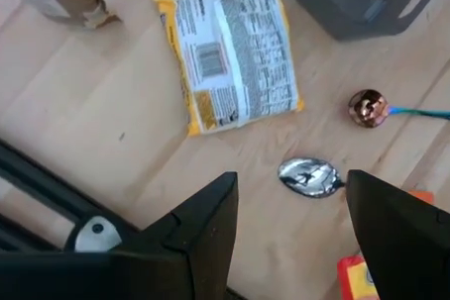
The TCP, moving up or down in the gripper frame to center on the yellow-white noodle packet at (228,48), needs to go 22 mm up.
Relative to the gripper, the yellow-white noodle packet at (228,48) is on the left.
